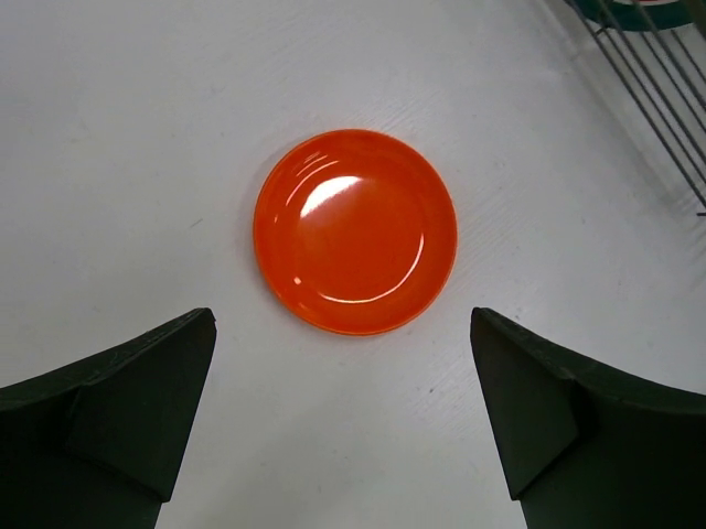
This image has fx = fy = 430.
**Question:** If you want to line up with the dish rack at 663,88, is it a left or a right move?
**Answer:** right

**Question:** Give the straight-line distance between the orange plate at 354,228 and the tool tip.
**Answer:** around 17.9 centimetres

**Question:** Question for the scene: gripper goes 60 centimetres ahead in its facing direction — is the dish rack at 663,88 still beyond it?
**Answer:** nope

